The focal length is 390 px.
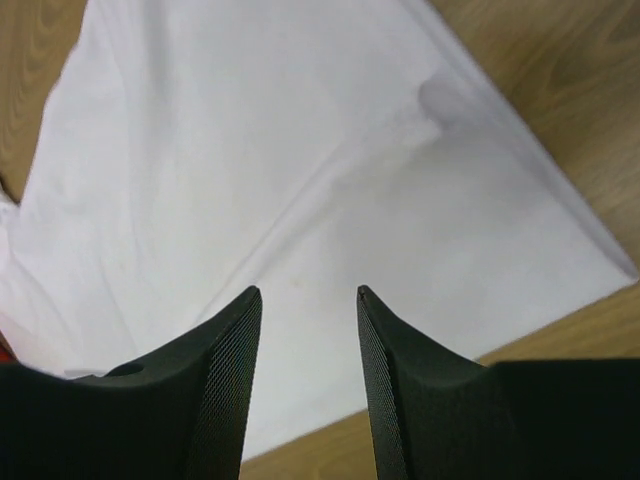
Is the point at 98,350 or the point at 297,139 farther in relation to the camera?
the point at 98,350

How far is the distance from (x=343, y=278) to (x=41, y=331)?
15.39 inches

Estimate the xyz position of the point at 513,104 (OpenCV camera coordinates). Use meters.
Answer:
(0.081, -0.059, 0.166)

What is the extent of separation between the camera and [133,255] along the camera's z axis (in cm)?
31.2

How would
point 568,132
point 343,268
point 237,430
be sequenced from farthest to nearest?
point 343,268
point 568,132
point 237,430

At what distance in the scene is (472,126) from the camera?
175 mm

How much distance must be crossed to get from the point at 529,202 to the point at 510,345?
0.263 feet

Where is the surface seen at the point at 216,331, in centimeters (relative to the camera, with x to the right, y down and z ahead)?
(-2.7, 2.3, 10.0)

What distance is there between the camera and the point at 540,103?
16.2cm

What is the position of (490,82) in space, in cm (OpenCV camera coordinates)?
(7.1, -6.8, 16.6)

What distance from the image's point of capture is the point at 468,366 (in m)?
0.074

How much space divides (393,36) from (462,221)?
0.302 ft

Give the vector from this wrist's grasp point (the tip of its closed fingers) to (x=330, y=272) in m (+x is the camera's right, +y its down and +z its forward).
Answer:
(0.011, -0.001, 0.090)

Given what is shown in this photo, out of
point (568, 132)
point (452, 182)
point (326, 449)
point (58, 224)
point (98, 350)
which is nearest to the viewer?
point (568, 132)

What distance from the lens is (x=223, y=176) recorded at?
9.61 inches

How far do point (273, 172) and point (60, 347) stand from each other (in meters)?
0.367

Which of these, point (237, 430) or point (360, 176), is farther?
point (360, 176)

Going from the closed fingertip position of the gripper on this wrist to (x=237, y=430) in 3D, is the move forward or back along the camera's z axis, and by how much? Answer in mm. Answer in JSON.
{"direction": "back", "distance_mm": 40}

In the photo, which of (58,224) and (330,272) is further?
(58,224)

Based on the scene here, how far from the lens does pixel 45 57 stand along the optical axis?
270 millimetres

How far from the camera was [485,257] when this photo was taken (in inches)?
7.72

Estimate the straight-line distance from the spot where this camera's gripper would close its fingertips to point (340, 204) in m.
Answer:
0.081

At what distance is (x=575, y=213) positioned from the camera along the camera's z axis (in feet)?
0.564

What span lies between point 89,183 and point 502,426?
0.335m

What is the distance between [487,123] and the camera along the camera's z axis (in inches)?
6.79

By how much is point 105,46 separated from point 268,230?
0.503ft

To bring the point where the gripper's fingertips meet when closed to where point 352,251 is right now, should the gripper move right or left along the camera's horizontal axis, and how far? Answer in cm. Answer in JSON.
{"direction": "right", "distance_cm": 2.3}
